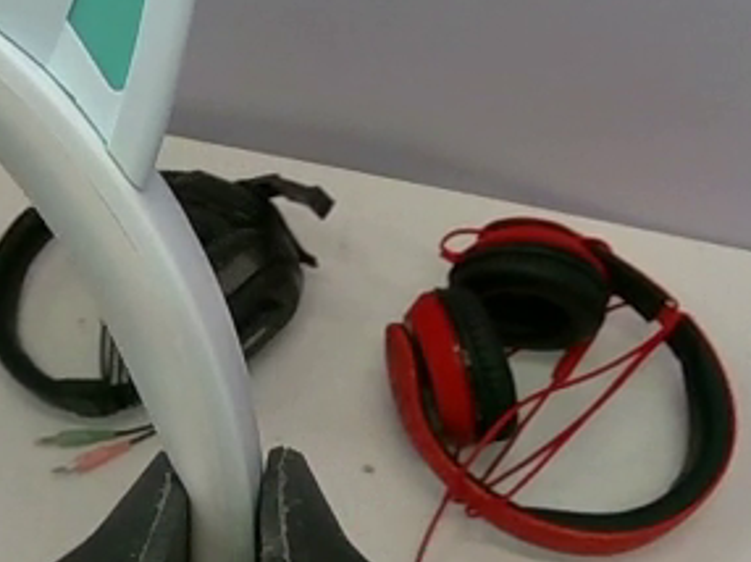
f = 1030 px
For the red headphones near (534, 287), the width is 17.6 cm.
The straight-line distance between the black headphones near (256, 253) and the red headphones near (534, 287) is 15.4 cm.
